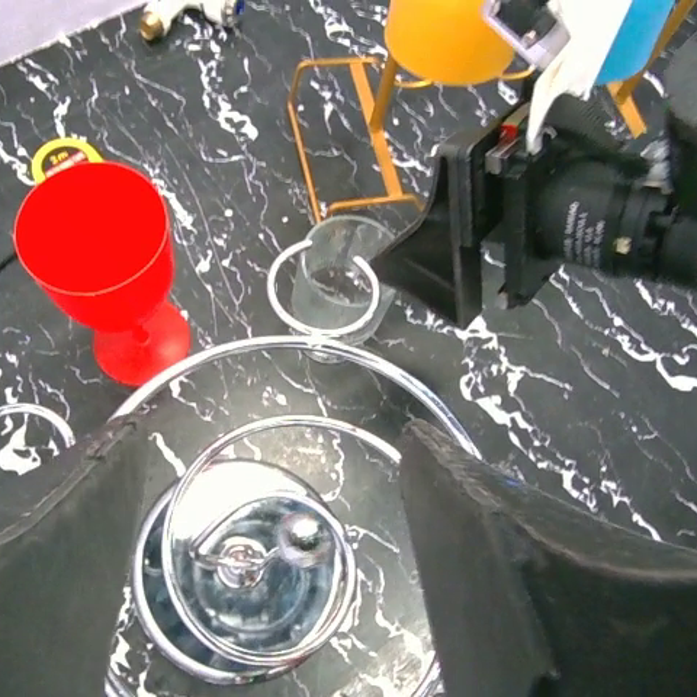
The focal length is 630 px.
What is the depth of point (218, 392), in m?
0.482
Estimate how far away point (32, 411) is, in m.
0.466
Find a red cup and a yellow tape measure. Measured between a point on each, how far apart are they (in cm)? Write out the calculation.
Red cup: pixel (93, 233), depth ≈ 38.3 cm
Yellow tape measure: pixel (71, 148), depth ≈ 53.6 cm
Gap in the image plane ≈ 12.1 cm
Depth gap = 53.6 - 38.3 = 15.3 cm
Total distance = √(gap in the image plane² + depth gap²) = √(12.1² + 15.3²) = 19.5 cm
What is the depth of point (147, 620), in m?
0.416
